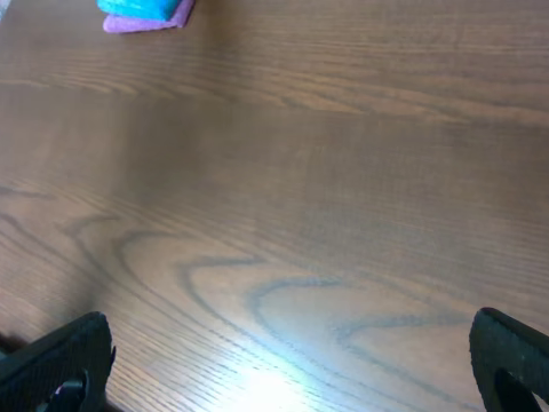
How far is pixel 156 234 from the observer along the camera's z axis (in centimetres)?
45.9

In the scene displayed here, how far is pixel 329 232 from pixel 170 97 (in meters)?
0.307

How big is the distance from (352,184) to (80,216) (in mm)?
381

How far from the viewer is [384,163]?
0.368 meters

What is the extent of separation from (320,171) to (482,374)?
31.6cm

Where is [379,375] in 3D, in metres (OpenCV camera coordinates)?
(0.089, 0.145, 0.313)

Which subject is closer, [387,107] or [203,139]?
[387,107]

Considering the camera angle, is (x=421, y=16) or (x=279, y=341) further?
(x=421, y=16)

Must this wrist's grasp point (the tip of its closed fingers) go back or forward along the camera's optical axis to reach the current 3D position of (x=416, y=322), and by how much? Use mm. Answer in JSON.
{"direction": "forward", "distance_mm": 219}

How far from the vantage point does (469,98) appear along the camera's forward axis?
353 millimetres

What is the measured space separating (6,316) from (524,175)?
65.4cm

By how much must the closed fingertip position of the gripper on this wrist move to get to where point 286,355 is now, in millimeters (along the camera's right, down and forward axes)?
(9, 107, 256)

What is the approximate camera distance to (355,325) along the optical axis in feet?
1.095

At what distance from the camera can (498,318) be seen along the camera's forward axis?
8.2cm

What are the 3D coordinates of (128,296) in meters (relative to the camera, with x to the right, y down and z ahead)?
(-0.174, 0.109, 0.448)

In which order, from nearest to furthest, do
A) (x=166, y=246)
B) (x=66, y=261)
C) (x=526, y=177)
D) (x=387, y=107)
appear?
(x=526, y=177)
(x=387, y=107)
(x=166, y=246)
(x=66, y=261)

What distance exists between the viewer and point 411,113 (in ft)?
1.222

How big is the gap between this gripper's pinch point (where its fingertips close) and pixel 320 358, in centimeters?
26.7

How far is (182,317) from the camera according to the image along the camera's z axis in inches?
16.10

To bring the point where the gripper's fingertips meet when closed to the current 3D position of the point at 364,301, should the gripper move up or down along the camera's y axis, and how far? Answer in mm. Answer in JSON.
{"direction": "down", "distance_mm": 53}

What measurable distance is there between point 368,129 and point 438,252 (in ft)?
0.471

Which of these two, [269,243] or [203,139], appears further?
[203,139]

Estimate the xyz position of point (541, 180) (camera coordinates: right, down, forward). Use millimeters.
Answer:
(227, -22, 308)

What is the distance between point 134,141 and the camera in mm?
523

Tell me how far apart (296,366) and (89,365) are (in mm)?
285

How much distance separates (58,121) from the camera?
611mm

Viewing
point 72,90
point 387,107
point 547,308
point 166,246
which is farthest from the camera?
point 72,90
